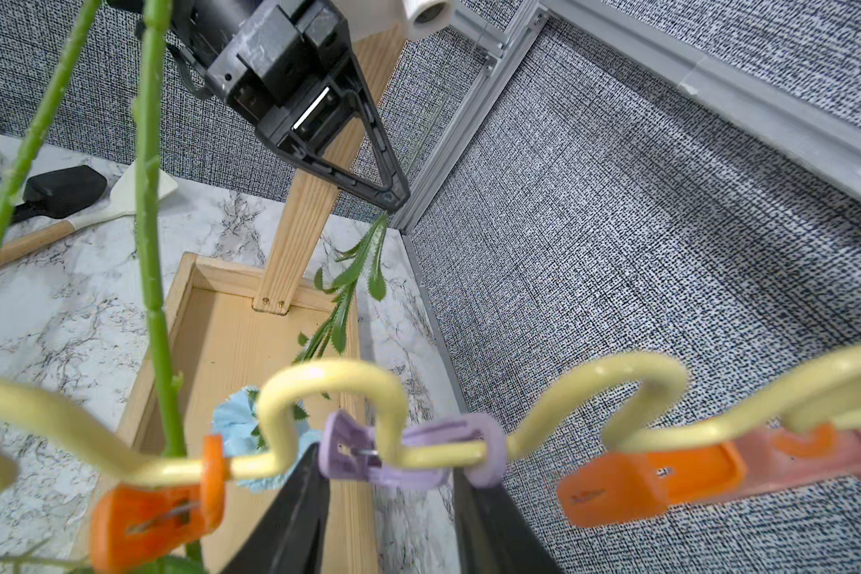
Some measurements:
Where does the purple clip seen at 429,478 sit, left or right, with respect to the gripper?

My answer: right.

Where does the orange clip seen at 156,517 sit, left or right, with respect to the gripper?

My answer: left.

